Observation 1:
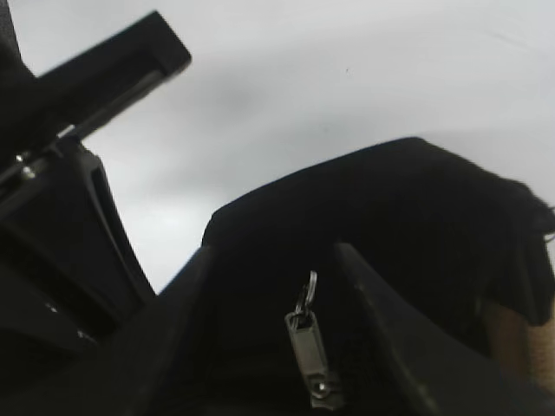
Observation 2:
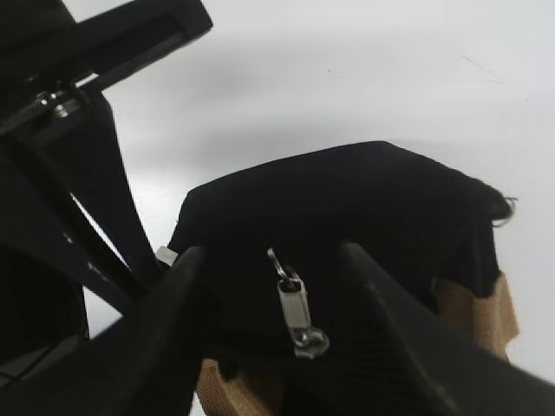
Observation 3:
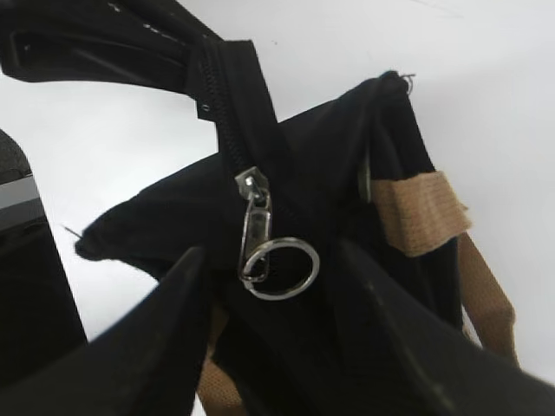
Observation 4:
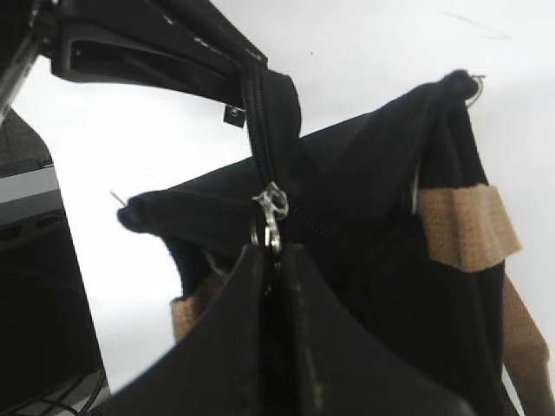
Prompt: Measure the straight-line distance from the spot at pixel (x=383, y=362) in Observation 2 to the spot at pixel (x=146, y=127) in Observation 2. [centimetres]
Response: 28.9cm

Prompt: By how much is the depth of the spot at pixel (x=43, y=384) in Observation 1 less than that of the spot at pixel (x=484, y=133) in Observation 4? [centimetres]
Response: 25.2cm

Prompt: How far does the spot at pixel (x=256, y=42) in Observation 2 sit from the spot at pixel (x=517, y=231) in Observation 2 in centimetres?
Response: 25.6cm

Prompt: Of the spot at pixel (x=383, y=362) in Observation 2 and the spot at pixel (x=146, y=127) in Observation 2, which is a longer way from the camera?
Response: the spot at pixel (x=146, y=127) in Observation 2

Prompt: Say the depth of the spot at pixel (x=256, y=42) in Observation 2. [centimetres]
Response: 33.2cm

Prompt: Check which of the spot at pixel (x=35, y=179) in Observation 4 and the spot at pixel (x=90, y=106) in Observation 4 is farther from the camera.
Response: the spot at pixel (x=35, y=179) in Observation 4

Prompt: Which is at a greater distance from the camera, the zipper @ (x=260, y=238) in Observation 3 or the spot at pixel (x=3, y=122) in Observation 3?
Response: the spot at pixel (x=3, y=122) in Observation 3

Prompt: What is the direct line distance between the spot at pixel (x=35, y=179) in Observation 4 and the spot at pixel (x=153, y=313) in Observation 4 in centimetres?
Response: 55.4cm

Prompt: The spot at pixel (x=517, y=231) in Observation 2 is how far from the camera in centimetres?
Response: 34.3cm

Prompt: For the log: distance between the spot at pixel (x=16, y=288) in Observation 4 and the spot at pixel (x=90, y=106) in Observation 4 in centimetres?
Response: 36.6cm

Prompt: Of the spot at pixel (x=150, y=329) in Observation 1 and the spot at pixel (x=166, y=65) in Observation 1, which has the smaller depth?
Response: the spot at pixel (x=150, y=329) in Observation 1

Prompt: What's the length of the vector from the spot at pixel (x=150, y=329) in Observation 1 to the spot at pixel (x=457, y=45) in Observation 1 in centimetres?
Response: 30.3cm

